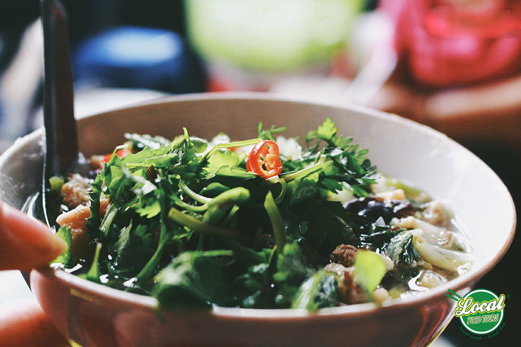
Question: So how long's the bowl rim? No need to be exact. Reply in plain English.
Answer: The overall length of the bowl rim works out to 15 centimeters.

Question: I want to know how far the bowl rim is from the camera. No need to be exact. Reply in plain English.
Answer: Judging by eye, the bowl rim is 19 centimeters from the camera.

Question: Is the breadth of the red chili pepper at (264, 159) smaller than 2.8 centimeters?
Answer: Yes.

